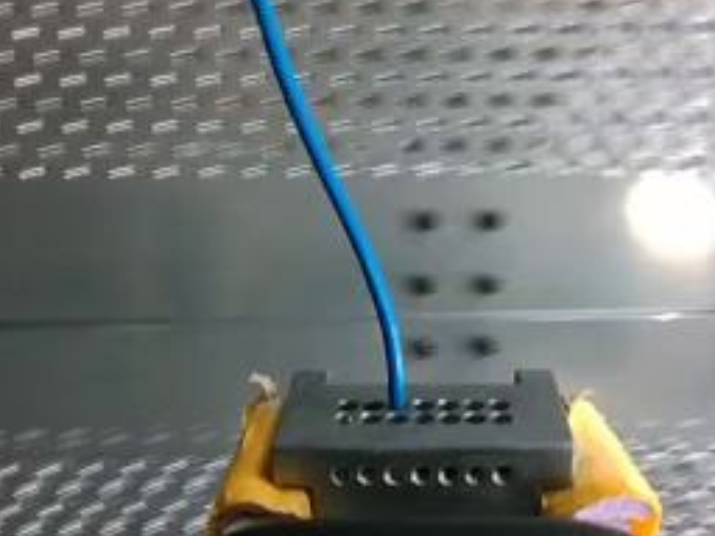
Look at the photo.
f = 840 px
If I'm looking through this camera, how far away is point (353,54) in cm? Roughly is fine.
39
From where this photo was taken, how far away is point (685,272) in cm? Roughly is fine.
39
What's the 3D distance point (353,54) to point (685,272) in cm? Roughly is fine.
19
In this photo, does point (65,431) lie less than 54 cm from the point the shot was taken from? Write 1 for yes and 0 for no.
1
Looking at this photo, what's the depth of point (409,76) in cm? Roughly is fine.
39
How far does point (29,20) lie from the point of view of this shot in cm? Roughly is fine.
39
distance from camera to point (121,207) in cm? Roughly is fine.
40
